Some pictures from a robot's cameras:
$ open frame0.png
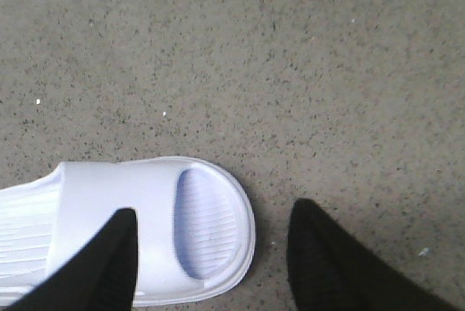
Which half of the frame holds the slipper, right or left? Left
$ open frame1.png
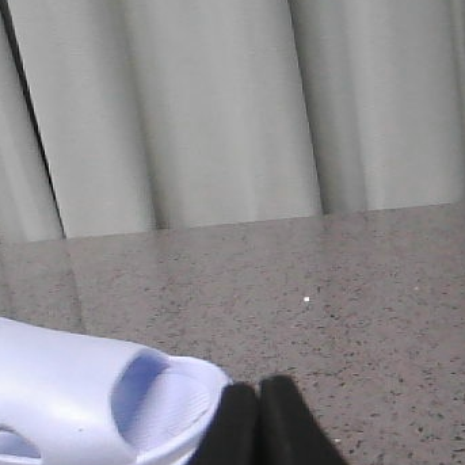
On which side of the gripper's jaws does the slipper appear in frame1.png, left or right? Left
